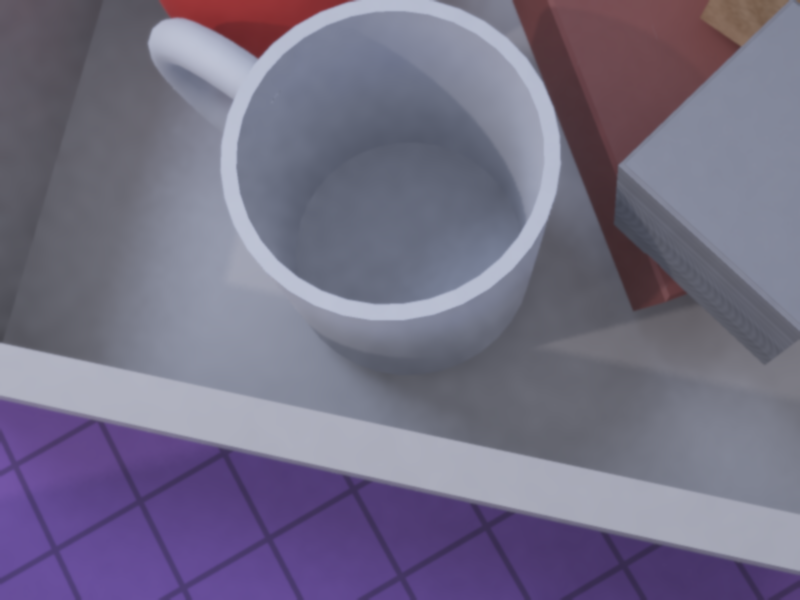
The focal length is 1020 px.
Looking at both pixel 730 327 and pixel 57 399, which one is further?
pixel 730 327

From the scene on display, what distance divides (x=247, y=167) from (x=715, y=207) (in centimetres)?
9.2

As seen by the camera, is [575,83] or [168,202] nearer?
[575,83]

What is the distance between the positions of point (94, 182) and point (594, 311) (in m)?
0.140

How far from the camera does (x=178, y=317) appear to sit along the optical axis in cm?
27.2

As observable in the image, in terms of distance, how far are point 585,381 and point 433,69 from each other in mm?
90

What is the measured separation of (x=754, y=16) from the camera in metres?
0.220

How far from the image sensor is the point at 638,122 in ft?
0.756

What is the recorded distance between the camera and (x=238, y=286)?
0.894ft

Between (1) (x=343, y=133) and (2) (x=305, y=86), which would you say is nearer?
(2) (x=305, y=86)

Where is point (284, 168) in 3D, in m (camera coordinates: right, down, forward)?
(-0.027, -0.031, 0.239)

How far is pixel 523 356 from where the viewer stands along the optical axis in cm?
26.4

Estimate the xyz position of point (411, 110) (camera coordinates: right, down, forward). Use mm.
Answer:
(3, -47, 252)

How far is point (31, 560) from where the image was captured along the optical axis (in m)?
0.264

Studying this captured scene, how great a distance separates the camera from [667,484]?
0.256 metres

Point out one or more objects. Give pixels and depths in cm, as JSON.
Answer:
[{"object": "mug", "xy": [381, 171], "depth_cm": 27.3}]

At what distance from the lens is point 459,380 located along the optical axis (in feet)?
0.866

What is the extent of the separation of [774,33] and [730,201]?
0.109ft
